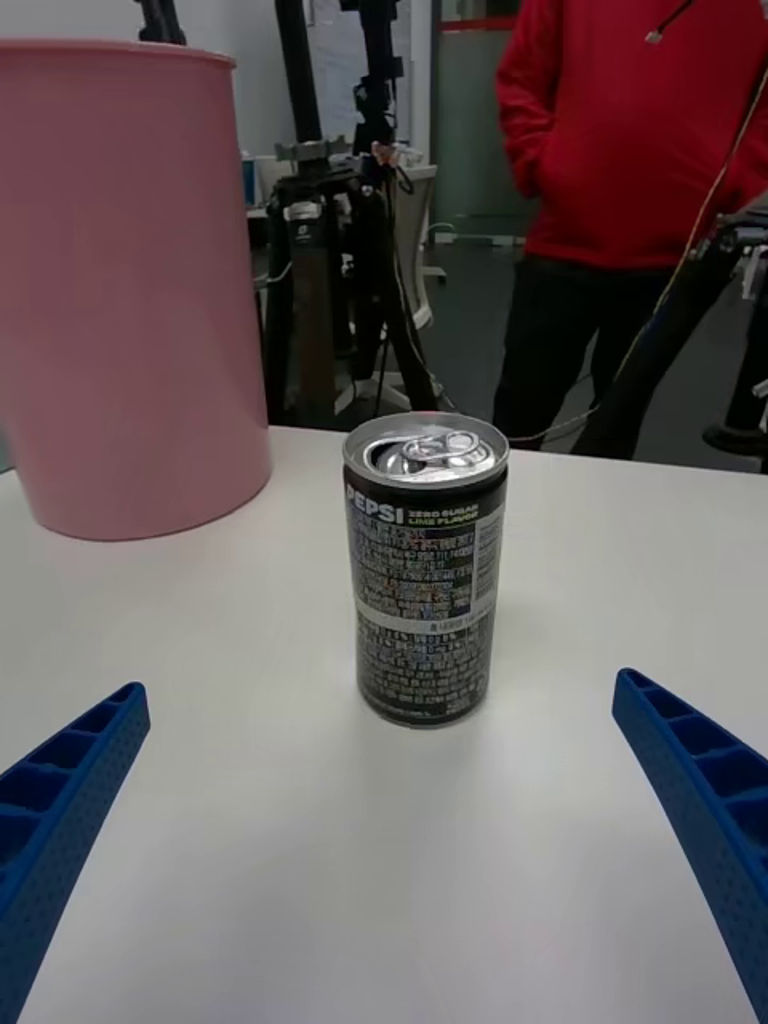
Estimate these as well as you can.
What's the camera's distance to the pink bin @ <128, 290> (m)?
0.279 meters

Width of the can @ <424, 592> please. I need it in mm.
48 millimeters

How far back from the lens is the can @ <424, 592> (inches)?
7.7 inches

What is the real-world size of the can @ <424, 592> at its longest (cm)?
11.3 centimeters

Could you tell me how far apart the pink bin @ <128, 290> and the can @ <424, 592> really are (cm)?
19.6 centimeters

